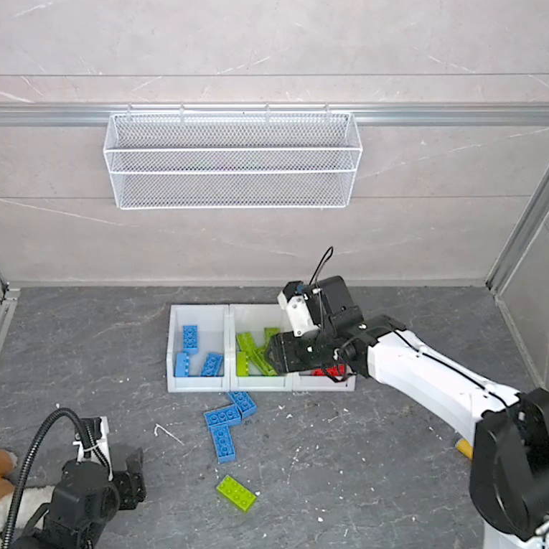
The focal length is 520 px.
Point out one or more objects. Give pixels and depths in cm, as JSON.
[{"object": "blue lego brick", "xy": [246, 404], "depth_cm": 100.5}, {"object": "white wire mesh basket", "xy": [312, 167], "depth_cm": 90.0}]
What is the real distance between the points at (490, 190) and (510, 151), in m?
0.092
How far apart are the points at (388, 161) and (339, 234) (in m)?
0.191
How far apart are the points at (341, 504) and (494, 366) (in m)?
0.474
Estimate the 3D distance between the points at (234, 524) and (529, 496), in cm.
48.9
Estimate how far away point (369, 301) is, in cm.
121.0
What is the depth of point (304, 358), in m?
0.828
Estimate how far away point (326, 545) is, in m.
0.857
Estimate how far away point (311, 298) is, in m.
0.761
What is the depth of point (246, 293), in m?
1.218
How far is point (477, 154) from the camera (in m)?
1.016
